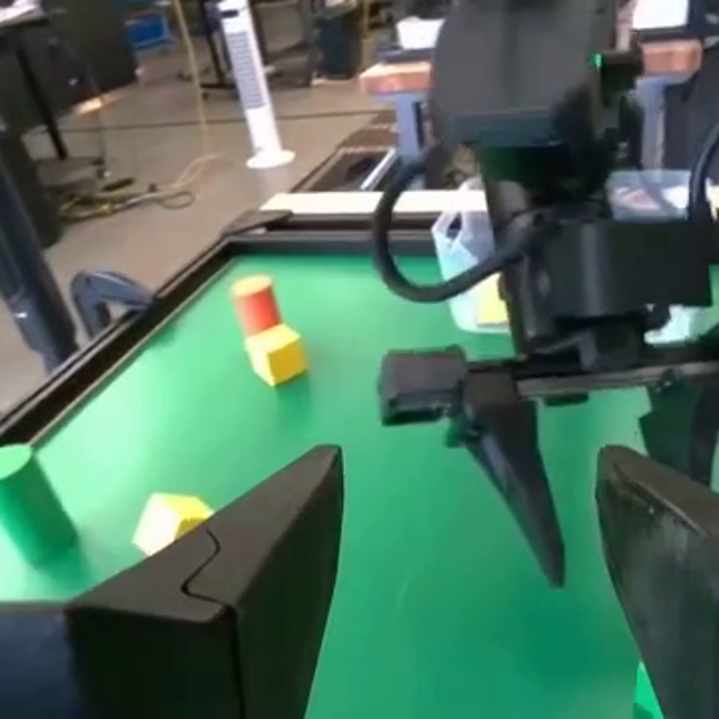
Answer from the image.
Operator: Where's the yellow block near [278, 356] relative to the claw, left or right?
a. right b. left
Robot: b. left
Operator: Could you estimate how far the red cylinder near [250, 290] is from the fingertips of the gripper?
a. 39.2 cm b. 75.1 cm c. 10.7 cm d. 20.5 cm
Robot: a. 39.2 cm
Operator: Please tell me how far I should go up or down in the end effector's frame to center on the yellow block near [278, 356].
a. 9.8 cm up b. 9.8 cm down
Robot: b. 9.8 cm down
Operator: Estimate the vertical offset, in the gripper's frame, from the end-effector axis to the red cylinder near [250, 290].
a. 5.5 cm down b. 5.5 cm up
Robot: a. 5.5 cm down
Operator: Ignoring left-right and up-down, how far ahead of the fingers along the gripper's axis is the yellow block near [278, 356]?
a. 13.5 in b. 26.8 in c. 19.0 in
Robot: a. 13.5 in
